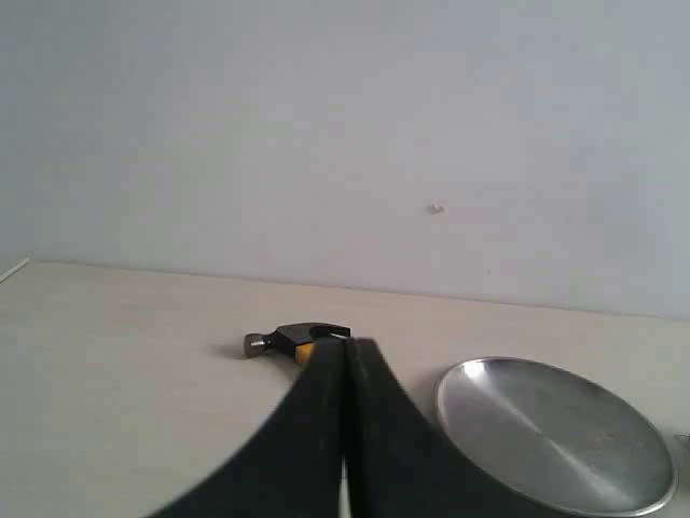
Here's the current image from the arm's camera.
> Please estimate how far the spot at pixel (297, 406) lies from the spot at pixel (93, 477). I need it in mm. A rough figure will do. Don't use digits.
Three hundred sixty-five millimetres
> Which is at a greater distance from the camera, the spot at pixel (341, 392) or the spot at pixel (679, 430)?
The spot at pixel (679, 430)
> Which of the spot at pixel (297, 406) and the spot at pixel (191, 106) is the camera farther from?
The spot at pixel (191, 106)
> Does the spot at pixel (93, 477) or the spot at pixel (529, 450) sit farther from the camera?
The spot at pixel (529, 450)
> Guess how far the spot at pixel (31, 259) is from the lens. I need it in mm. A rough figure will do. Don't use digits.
Seven hundred eleven millimetres
